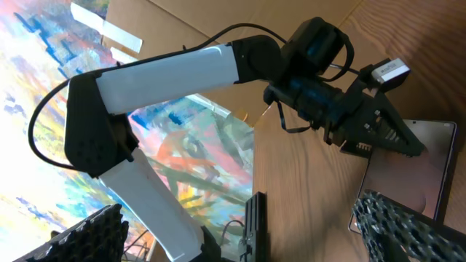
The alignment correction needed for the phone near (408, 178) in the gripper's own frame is 21.8 centimeters to the right and 10.3 centimeters down.
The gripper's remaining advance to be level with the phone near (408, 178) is 16.7 centimeters.
